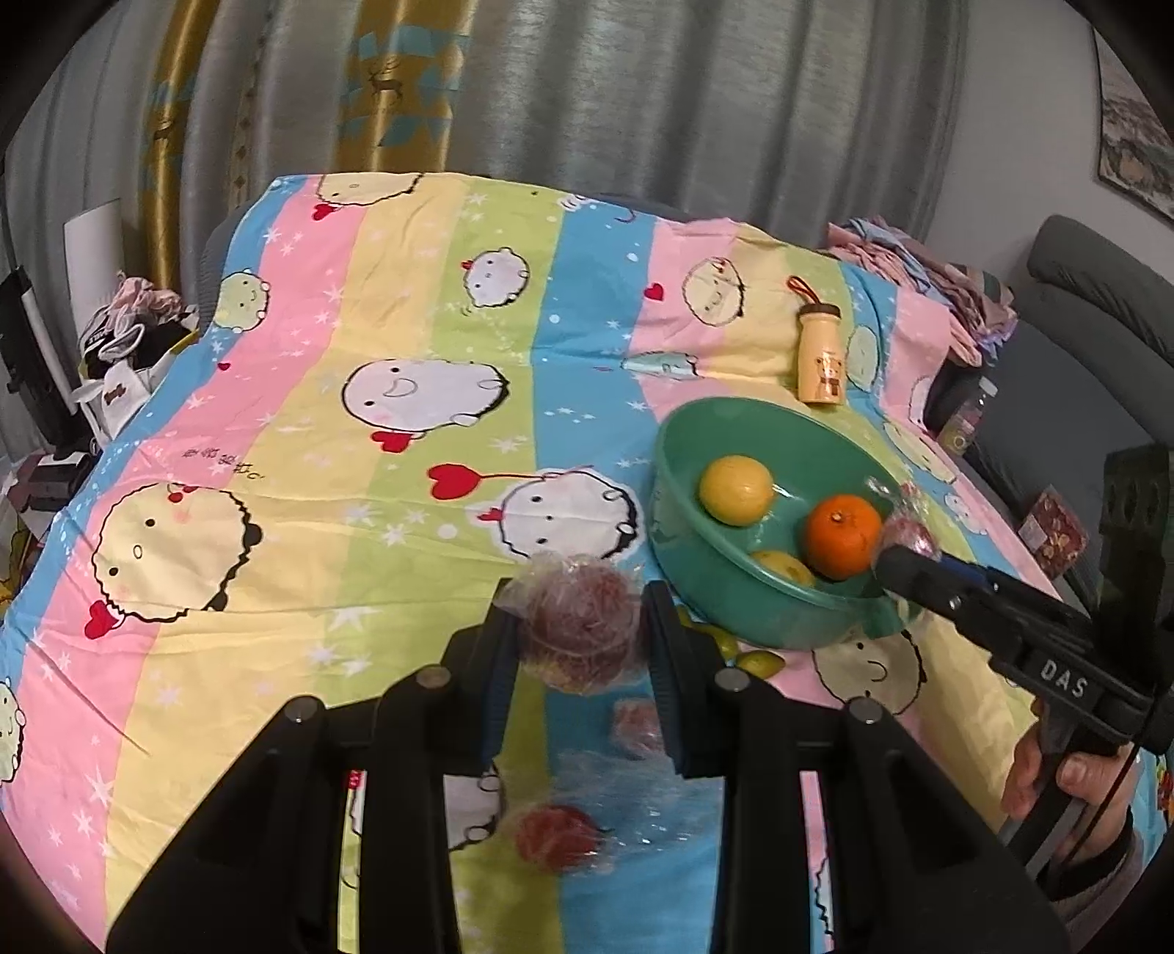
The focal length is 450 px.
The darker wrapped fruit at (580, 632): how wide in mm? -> 28
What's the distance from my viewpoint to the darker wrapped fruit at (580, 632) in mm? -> 96
